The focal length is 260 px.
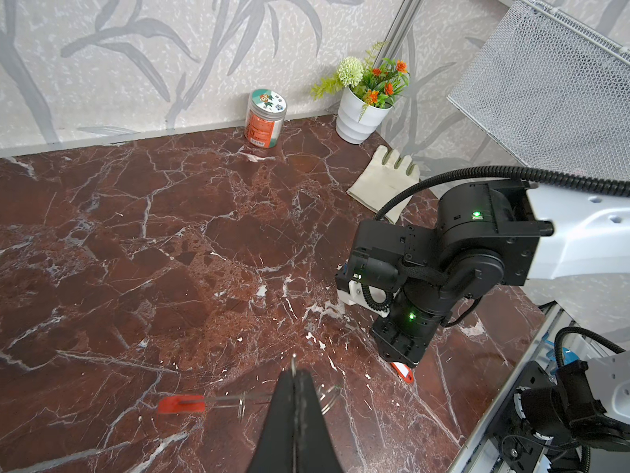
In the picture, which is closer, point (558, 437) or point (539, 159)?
point (558, 437)

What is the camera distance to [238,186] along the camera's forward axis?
0.523m

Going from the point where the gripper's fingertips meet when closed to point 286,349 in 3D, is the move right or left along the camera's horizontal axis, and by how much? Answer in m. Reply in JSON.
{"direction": "left", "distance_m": 0.036}

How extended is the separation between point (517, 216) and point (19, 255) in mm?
576

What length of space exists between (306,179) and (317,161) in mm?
75

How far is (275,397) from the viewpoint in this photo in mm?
79

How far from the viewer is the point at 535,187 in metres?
0.235

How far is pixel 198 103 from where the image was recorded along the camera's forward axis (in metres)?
0.566

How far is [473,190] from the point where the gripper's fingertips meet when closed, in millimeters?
233

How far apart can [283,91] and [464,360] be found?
68.6 centimetres

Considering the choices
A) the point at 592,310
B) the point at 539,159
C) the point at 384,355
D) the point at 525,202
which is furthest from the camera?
the point at 592,310

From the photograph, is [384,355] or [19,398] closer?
[19,398]

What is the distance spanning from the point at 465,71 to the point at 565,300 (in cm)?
56.0

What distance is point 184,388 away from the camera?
322mm

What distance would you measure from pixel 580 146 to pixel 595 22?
0.655 ft

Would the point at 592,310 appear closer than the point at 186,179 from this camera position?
No

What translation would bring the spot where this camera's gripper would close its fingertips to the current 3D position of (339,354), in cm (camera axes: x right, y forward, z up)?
(4.5, 32.6, -12.3)

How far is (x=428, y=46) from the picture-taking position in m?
0.716

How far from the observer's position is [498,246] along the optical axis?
21.7 cm

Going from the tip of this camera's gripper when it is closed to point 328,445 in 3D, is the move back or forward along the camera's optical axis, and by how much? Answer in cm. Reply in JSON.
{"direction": "back", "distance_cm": 3.0}

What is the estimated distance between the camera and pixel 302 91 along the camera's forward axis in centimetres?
72.5

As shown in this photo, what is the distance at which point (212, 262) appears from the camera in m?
0.421

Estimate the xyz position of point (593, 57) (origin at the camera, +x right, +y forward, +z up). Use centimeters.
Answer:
(49.1, 50.9, 29.7)

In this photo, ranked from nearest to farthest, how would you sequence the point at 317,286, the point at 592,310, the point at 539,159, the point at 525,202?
the point at 525,202
the point at 317,286
the point at 539,159
the point at 592,310

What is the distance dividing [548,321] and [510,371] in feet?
0.672

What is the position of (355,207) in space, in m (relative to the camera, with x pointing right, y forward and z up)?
(0.089, 0.614, 0.062)

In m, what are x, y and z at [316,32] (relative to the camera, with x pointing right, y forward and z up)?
(0.002, 0.620, 0.447)
